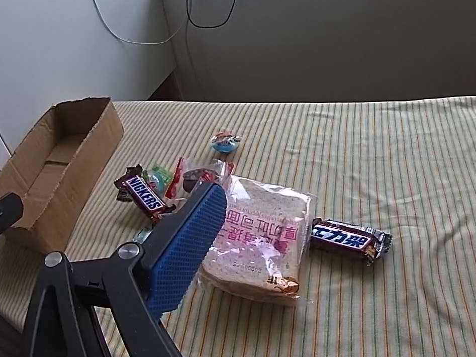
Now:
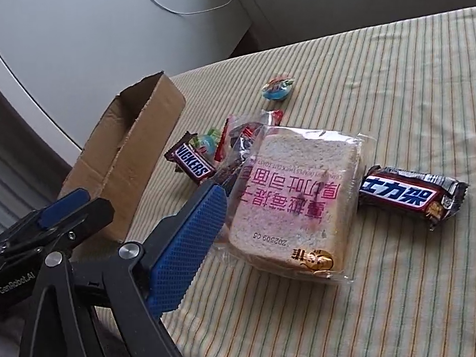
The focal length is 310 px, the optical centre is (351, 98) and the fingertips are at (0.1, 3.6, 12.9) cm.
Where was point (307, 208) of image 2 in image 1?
[273, 245]
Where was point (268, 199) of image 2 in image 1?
[240, 236]
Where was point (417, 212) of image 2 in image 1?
[357, 253]
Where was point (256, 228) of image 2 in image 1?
[229, 259]
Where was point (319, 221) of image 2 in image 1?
[283, 256]
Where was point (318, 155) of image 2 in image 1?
[276, 205]
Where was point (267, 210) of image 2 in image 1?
[240, 244]
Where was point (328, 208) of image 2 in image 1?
[290, 246]
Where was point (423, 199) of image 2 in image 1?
[361, 243]
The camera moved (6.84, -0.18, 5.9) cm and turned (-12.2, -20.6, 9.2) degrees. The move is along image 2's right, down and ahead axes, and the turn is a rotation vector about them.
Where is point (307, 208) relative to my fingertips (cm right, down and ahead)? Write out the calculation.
Same point in image 1: (273, 245)
Lens distortion: significant, but it mostly cancels in the depth
Corrected for the turn = (273, 245) rotated by (12.2, 20.6, -9.2) degrees = (405, 170)
Disparity in x = 405 − 307 = 98 px
Pixels from centre = 405 − 351 = 54 px
Depth = (focal length × move right − pixels from centre × move ahead) ÷ disparity = (310 × 6.84 − 54 × 5.9) ÷ 98 = (2120.4 − 318.6) ÷ 98 = 1801.8 ÷ 98 = 18.4 cm
Right of the camera ≈ -2.8 cm
Down from the camera ≈ 6.9 cm
Offset = (right, down, depth) − fingertips = (-2.8, 6.9, 18.4) − (0.1, 3.6, 12.9) = (-2.9, 3.3, 5.5) cm
Between the fingers? no
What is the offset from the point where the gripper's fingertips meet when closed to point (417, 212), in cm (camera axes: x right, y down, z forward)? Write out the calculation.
Same point in image 1: (357, 253)
Lens distortion: significant, but it mostly cancels in the depth
Corrected for the turn = (357, 253) rotated by (12.2, 20.6, -9.2) degrees = (490, 175)
Disparity in x = 490 − 417 = 73 px
Pixels from centre = 490 − 351 = 139 px
Depth = (focal length × move right − pixels from centre × move ahead) ÷ disparity = (310 × 6.84 − 139 × 5.9) ÷ 73 = (2120.4 − 820.1) ÷ 73 = 1300.3 ÷ 73 = 17.8 cm
Right of the camera ≈ 4.0 cm
Down from the camera ≈ 7.0 cm
Offset = (right, down, depth) − fingertips = (4.0, 7.0, 17.8) − (0.1, 3.6, 12.9) = (3.9, 3.4, 4.9) cm
Between the fingers? no
